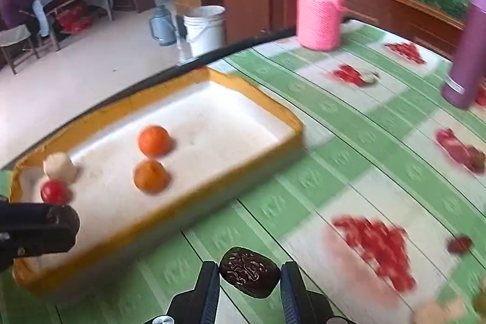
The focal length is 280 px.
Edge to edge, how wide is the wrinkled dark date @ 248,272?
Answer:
Maybe 1.8 centimetres.
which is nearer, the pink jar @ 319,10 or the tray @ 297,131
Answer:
The tray, by the look of it.
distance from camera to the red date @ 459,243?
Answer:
Roughly 20.5 centimetres from the viewpoint.
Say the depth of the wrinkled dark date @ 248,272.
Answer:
That's 11.6 centimetres.
